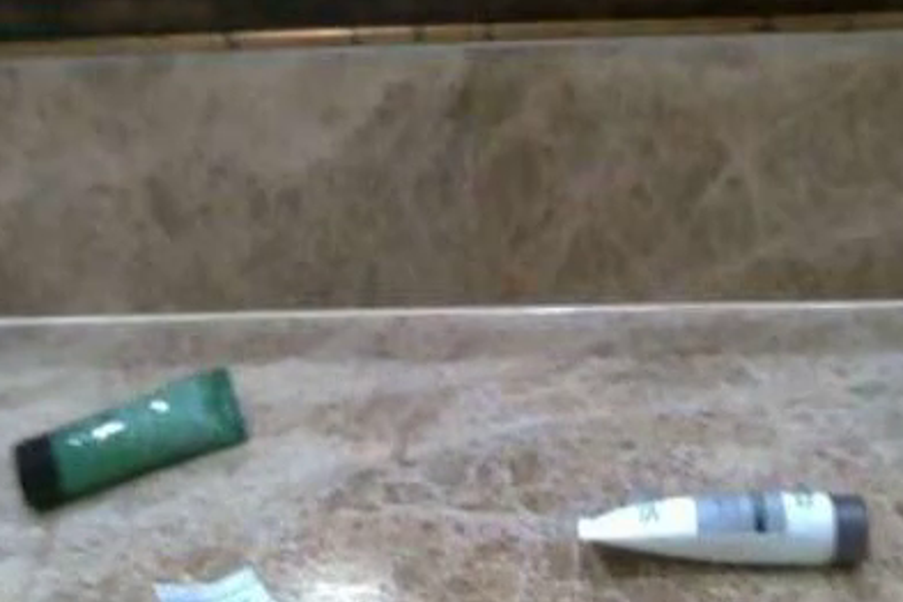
Depth of the small white stick from the viewer?
A. 9 cm B. 30 cm C. 13 cm D. 20 cm
-> B. 30 cm
Which of the dark green block or the marble backsplash is the shorter distance from the camera?
A. the dark green block B. the marble backsplash
-> A. the dark green block
Measure the straight-line distance from the small white stick to the marble backsplash.
A. 226 cm B. 47 cm C. 22 cm D. 104 cm
-> C. 22 cm
Give the true size of the small white stick along its longest axis.
A. 7 cm B. 19 cm C. 11 cm
-> C. 11 cm
